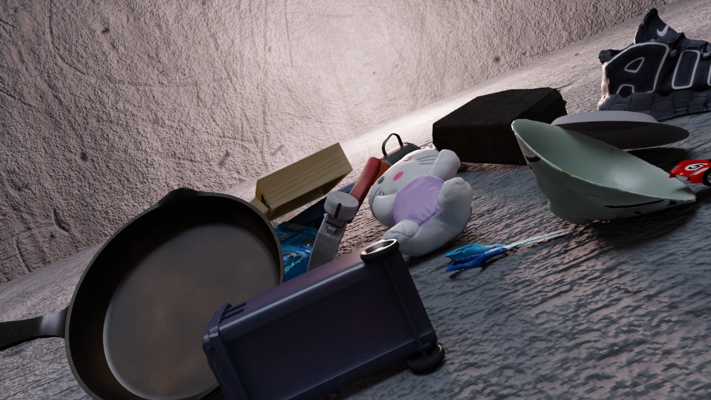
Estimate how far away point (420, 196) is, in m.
0.614
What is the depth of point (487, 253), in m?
0.493
